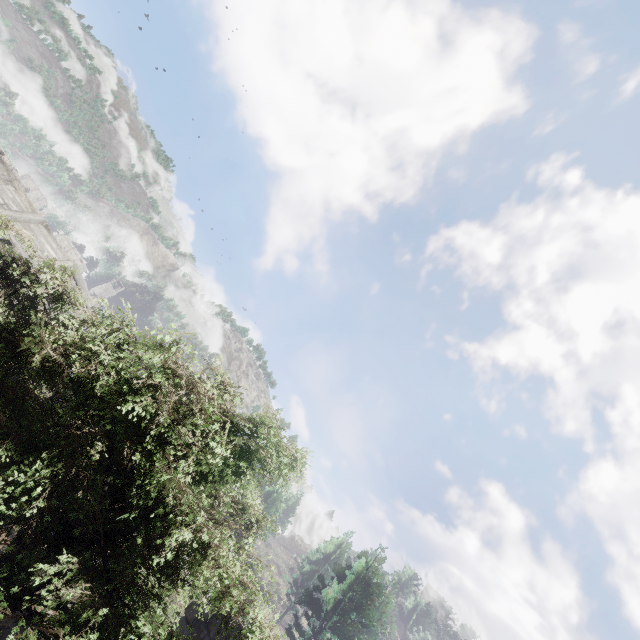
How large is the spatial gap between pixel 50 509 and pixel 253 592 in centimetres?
384

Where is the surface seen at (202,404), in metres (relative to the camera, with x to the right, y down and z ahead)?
(-1.79, 1.29, 4.88)

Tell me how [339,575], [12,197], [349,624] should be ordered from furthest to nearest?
1. [339,575]
2. [349,624]
3. [12,197]

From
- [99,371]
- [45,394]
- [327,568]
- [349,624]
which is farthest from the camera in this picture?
[327,568]

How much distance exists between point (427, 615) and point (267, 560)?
52.9m

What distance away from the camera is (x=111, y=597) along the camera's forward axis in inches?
201

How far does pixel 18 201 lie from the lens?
1556 centimetres

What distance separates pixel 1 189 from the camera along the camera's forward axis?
14727 millimetres

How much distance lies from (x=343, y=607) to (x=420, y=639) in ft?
251

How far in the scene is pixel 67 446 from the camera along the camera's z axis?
541cm

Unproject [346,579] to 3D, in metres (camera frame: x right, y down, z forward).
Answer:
(1.78, 17.46, 21.53)

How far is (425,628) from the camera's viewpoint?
254 feet

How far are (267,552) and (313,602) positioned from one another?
48921 millimetres

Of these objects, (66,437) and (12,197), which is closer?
(66,437)

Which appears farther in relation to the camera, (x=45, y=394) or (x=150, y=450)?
(x=45, y=394)

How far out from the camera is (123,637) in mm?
4445

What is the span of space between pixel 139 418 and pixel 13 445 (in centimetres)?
205

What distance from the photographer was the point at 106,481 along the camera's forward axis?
21.9 ft

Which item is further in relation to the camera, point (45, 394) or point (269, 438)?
point (45, 394)

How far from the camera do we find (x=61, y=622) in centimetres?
450

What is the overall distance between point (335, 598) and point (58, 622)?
72.0 ft

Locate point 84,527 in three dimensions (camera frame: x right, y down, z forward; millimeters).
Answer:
(-3956, 3485, 5375)

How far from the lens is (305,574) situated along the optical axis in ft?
119
